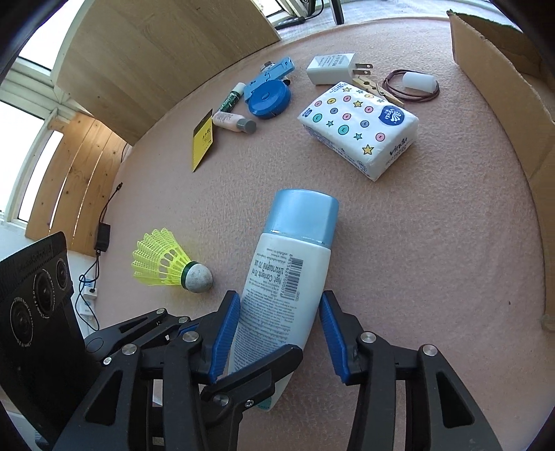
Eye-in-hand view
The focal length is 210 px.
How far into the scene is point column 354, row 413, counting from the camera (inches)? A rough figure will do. The camera is 4 inches from point column 354, row 413.
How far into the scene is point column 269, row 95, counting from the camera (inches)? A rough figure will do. The camera is 7 inches from point column 269, row 95.
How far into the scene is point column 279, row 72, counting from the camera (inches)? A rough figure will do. The camera is 8 inches from point column 279, row 72.
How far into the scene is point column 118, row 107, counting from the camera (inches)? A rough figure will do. The camera is 15 inches from point column 118, row 107.
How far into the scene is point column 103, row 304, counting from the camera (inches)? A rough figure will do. The camera is 15 inches from point column 103, row 304.
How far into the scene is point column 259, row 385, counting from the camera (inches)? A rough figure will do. The camera is 3 inches from point column 259, row 385.
